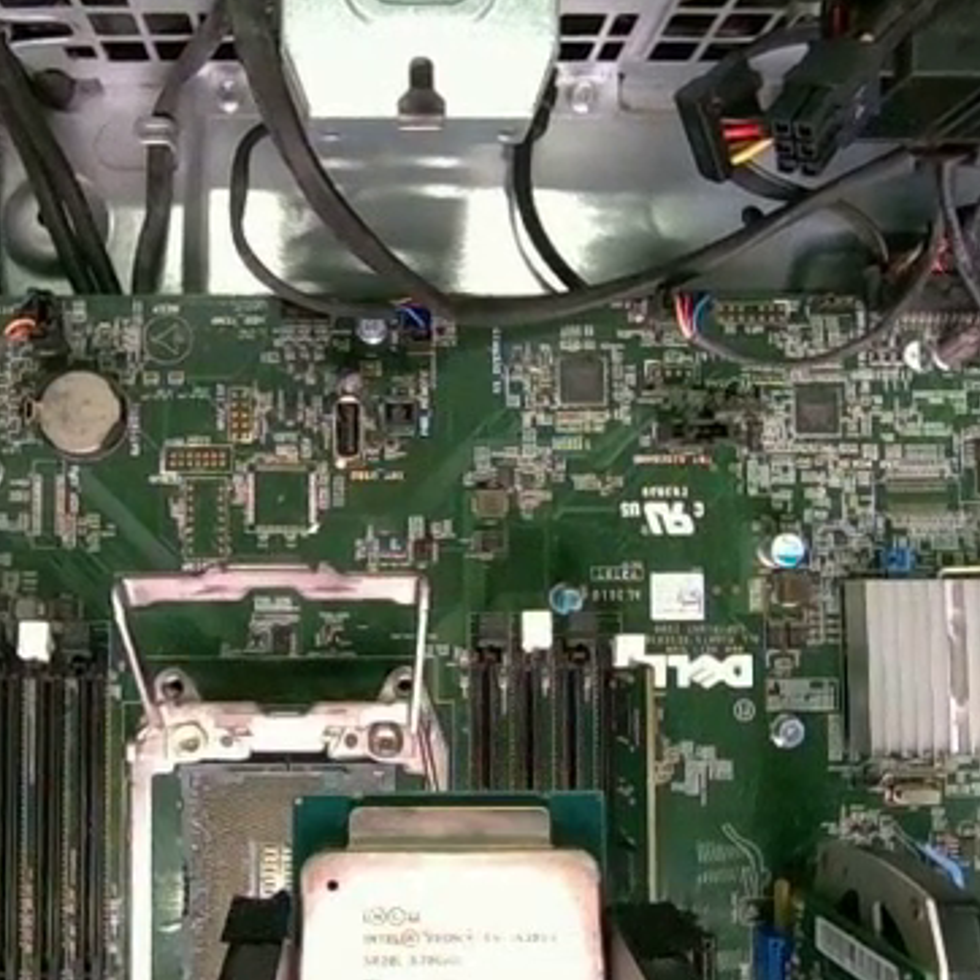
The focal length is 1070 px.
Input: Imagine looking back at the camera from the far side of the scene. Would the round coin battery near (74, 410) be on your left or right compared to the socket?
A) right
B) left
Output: A
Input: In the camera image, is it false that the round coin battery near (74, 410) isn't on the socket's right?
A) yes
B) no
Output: B
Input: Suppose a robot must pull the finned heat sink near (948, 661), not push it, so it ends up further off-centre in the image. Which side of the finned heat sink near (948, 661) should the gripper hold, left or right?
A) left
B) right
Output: B
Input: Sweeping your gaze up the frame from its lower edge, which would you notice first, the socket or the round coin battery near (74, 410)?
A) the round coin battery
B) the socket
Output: B
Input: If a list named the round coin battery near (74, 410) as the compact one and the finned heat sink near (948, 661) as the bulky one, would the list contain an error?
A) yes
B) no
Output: B
